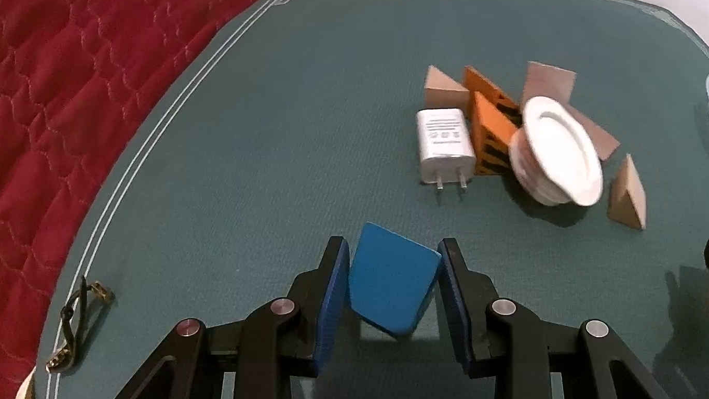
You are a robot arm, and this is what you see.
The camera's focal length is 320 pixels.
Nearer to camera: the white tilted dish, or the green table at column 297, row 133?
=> The white tilted dish
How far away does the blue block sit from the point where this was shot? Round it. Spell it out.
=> Ten centimetres
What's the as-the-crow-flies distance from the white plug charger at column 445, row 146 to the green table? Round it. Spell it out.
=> Eleven centimetres
